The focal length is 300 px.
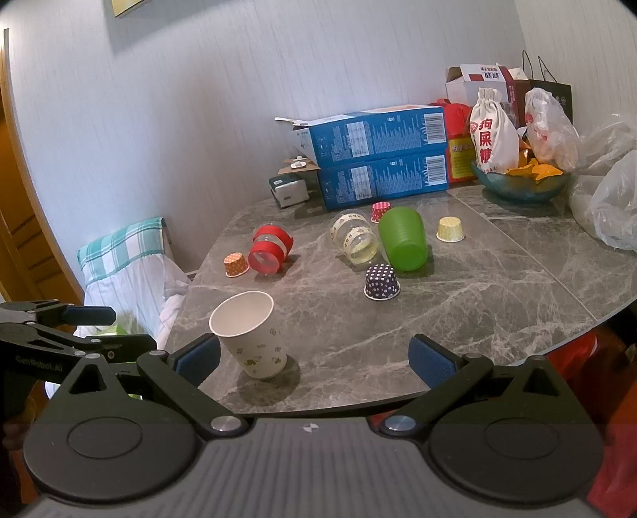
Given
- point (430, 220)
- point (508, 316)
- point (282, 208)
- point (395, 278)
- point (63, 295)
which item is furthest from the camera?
point (63, 295)

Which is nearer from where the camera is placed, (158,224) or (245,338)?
(245,338)

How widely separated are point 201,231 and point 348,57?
2.467 ft

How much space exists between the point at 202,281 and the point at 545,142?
73.8 cm

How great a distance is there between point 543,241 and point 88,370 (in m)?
0.561

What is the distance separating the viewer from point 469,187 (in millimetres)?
647

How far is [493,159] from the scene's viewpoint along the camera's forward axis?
490 mm

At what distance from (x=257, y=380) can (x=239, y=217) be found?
2.019 feet

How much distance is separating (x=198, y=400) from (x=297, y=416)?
23.0 centimetres

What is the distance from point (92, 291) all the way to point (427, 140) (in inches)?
49.30

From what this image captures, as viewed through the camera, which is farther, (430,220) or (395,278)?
(430,220)

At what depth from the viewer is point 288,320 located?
0.392 metres

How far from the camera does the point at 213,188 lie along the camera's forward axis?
0.910m

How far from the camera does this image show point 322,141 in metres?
0.608

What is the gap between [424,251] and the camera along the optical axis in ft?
1.293

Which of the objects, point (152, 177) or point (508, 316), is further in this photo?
point (152, 177)

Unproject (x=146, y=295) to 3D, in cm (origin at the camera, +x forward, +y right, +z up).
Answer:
(91.0, -58.7, -9.8)

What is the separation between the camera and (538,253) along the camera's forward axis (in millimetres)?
368

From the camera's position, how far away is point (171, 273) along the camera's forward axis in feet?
2.958

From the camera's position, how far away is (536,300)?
296mm

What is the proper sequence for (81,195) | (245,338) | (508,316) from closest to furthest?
1. (245,338)
2. (508,316)
3. (81,195)

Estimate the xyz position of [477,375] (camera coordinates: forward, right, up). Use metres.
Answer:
(0.073, 0.047, -0.032)

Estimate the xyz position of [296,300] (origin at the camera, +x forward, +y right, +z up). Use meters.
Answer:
(0.429, -0.028, -0.048)
